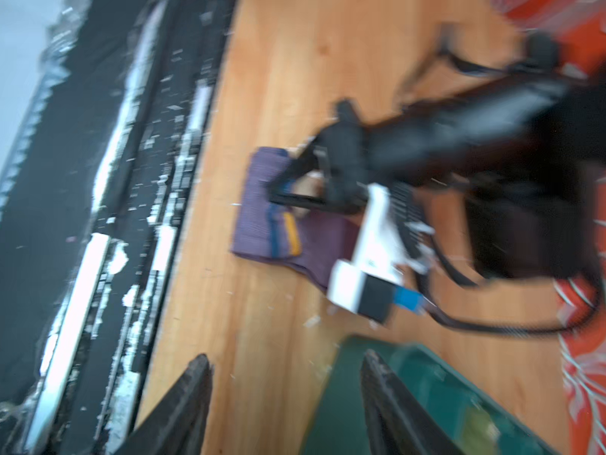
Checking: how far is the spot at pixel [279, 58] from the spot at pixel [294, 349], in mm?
306 mm.
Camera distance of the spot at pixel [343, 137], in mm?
178 mm.
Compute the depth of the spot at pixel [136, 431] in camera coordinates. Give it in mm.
60 mm.
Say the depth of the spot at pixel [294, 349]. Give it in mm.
262 mm.
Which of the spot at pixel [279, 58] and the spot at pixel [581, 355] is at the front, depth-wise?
The spot at pixel [279, 58].
